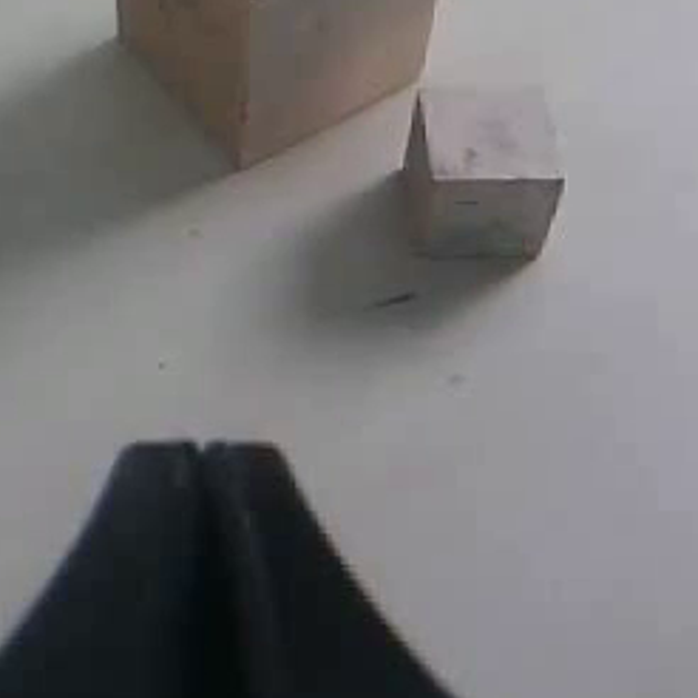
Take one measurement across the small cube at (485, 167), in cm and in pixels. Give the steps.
Real span ≈ 5.2 cm
Edges: (485, 92), (485, 256)
Span in pixels = 256 - 92 = 164 px
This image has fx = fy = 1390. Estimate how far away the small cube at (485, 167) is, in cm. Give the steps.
Depth = focal length * real span / span in pixels = 1390 * 5.2 / 164 = 44.1 cm
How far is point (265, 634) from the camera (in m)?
0.085
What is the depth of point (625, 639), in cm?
36.6
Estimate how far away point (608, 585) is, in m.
0.376
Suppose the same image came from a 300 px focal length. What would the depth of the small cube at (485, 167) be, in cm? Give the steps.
Depth = focal length * real span / span in pixels = 300 * 5.2 / 164 = 9.5 cm
